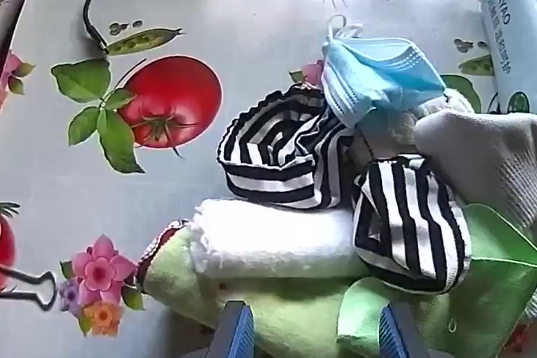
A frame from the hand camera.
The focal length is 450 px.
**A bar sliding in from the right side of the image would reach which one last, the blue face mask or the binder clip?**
the binder clip

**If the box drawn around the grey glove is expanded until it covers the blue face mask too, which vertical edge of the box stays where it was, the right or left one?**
right

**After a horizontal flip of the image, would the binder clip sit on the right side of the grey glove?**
yes

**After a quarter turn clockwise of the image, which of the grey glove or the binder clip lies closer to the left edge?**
the binder clip

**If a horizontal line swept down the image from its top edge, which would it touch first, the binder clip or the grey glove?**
the grey glove

